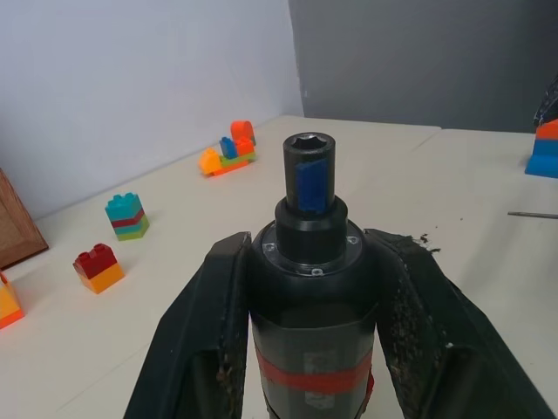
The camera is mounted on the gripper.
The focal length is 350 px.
<question>Please estimate how far the surface at (259, 260) lies from the surface at (111, 227). I need it in inches. Roughly is fine. Say it as you would aloud.</question>
<answer>nineteen inches</answer>
<question>The surface at (289, 57) and the screwdriver located at (313, 263): which of them is farther from the lens?</question>
<answer>the surface at (289, 57)</answer>
<question>What is the distance between the camera and the surface at (259, 260)? I need it in inches. Roughly is fine. Say it as you would aloud.</question>
<answer>three inches</answer>
<question>The surface at (289, 57) from the surface at (378, 280), distance? I need it in inches. Roughly is fine. Say it as you would aloud.</question>
<answer>thirty-four inches</answer>
<question>Say which is nearer to the lens: the surface at (111, 227) or the surface at (472, 217).</question>
<answer>the surface at (472, 217)</answer>
<question>Checking: how far is the surface at (322, 265) from my camera right now? I need it in inches. Roughly is fine. Say it as you would aloud.</question>
<answer>three inches</answer>
<question>Range to the surface at (265, 300)? I need it in inches. Roughly is fine. Say it as you would aloud.</question>
<answer>three inches</answer>
<question>What's the length of the vector from the surface at (472, 217) to the surface at (265, 300)? I need it in inches. Roughly is fine. Say it as you would aloud.</question>
<answer>thirteen inches</answer>
